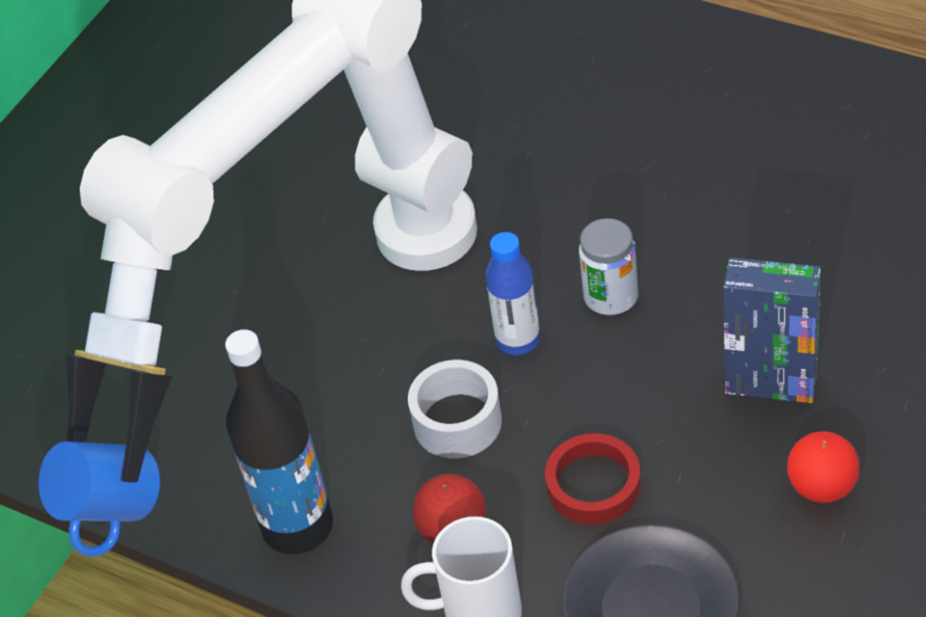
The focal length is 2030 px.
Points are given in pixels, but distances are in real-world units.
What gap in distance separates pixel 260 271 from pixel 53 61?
488 mm

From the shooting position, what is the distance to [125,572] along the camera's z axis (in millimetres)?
3002

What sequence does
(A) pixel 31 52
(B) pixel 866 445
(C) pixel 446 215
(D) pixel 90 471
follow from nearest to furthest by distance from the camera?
(D) pixel 90 471
(B) pixel 866 445
(C) pixel 446 215
(A) pixel 31 52

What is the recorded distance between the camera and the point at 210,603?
9.679ft

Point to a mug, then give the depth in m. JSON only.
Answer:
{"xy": [470, 561], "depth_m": 2.017}

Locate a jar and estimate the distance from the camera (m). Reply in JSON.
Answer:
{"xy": [609, 266], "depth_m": 2.188}

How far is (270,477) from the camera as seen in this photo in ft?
6.527

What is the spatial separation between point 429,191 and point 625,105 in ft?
1.156

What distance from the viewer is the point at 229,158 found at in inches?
79.17

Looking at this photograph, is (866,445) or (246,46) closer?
(866,445)

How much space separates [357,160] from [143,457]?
450mm

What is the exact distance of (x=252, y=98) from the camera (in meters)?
2.003

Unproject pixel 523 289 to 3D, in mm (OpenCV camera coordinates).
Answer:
(64, -20, 2154)

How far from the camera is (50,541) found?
2.973 metres

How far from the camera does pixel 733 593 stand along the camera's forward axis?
1.984 meters

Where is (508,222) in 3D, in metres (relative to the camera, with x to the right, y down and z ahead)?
(0.053, -0.100, 2.360)

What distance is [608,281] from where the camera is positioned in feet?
7.228

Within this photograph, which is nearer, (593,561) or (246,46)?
(593,561)

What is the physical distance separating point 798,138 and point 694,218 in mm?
174
